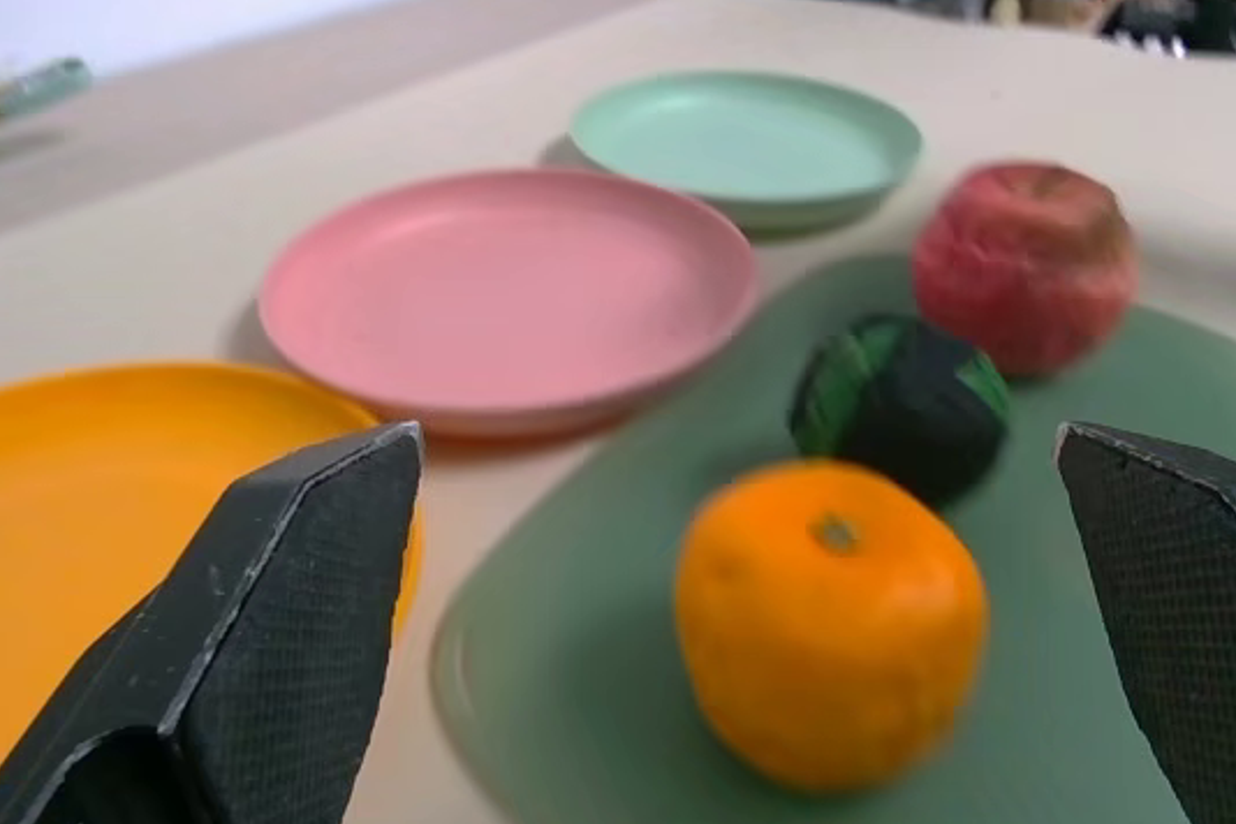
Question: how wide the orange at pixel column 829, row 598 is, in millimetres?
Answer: My estimate is 65 millimetres.

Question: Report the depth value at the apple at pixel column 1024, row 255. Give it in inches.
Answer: Somewhere near 11.8 inches.

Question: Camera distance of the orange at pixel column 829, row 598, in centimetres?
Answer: The depth is 17.8 centimetres.

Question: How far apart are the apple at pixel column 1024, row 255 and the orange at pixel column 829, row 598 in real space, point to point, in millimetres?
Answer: About 171 millimetres, straight-line.

